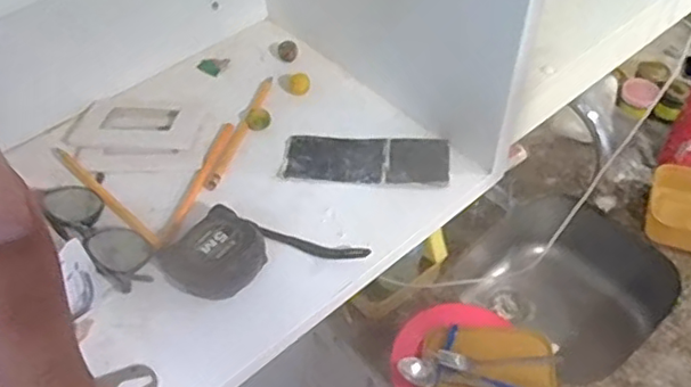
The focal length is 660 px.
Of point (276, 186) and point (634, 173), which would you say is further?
point (634, 173)

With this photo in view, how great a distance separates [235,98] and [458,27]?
0.255 m

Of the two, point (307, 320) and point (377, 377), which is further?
point (377, 377)

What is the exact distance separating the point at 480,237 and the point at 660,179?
0.414 meters

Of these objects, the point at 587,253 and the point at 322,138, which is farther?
the point at 587,253

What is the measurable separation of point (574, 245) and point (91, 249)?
3.968ft

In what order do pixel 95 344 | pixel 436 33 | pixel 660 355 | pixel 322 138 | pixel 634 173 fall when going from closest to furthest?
pixel 95 344 → pixel 436 33 → pixel 322 138 → pixel 660 355 → pixel 634 173

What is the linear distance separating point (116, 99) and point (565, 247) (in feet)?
3.746

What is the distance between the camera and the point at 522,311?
1529mm

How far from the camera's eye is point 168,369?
484 mm

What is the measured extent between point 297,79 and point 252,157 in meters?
0.107

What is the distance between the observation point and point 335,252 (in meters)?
0.537

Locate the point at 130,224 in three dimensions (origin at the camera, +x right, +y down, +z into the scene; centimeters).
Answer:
(-18.4, 2.7, 56.4)

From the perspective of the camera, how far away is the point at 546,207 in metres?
1.452

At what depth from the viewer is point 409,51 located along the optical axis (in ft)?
1.895

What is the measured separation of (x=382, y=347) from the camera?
121.9 cm

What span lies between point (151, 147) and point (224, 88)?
0.112 meters

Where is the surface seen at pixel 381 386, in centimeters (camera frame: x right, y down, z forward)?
(6.9, 37.1, 126.1)

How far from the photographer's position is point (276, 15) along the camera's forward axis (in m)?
0.763

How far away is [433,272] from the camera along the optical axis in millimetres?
1214

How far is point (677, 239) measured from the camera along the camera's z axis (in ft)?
4.257

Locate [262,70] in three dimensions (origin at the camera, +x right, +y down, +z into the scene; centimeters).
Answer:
(-8.9, -13.3, 70.4)

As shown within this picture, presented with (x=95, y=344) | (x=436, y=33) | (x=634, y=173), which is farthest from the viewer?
(x=634, y=173)
